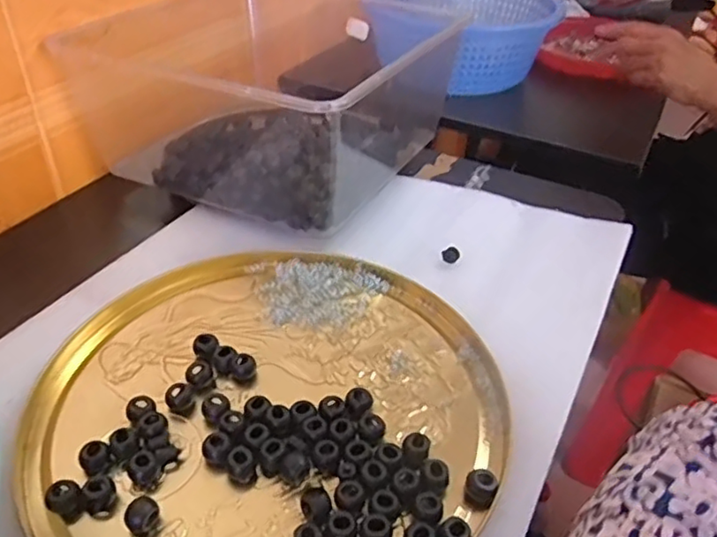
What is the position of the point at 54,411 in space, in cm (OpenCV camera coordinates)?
(-19.1, 8.9, 38.5)

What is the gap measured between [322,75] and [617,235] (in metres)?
0.510

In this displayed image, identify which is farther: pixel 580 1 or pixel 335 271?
pixel 580 1

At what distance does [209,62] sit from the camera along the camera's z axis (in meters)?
0.818

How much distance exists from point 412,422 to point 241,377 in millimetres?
118

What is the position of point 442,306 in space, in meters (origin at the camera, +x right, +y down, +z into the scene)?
(0.064, 0.029, 0.467)

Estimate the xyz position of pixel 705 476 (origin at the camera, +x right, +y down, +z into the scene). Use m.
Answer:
(0.138, 0.083, 0.244)

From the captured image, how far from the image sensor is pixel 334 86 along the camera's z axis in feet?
2.926

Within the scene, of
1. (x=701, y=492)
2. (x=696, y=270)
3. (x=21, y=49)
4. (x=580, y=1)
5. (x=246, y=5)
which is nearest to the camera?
(x=701, y=492)

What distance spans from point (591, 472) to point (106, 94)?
3.548ft

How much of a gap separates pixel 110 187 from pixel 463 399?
42.0cm

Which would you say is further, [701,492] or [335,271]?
[335,271]

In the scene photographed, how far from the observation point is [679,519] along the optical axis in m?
0.232

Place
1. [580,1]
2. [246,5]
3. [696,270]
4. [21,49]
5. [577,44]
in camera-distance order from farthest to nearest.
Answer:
[580,1] → [577,44] → [696,270] → [246,5] → [21,49]

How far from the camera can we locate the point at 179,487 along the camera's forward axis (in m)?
0.351

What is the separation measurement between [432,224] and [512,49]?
0.363m

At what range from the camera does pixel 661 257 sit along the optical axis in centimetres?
93.5

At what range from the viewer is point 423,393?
40.9 cm

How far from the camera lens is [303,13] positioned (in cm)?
86.2

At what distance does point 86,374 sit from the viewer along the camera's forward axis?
411 mm

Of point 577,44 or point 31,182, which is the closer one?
point 31,182

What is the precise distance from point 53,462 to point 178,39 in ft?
1.954

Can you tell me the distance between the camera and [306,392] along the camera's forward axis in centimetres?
40.7
